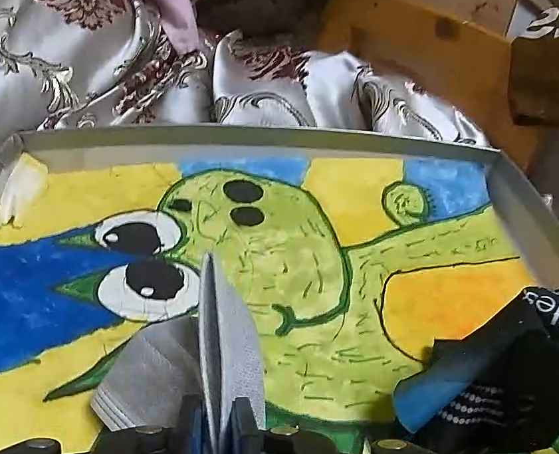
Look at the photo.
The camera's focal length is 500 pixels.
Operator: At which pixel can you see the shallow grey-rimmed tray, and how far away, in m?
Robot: 536,225, 0.302 m
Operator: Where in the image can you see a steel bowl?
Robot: Steel bowl not found
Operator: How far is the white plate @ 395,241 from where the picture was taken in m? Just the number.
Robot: Not in the image
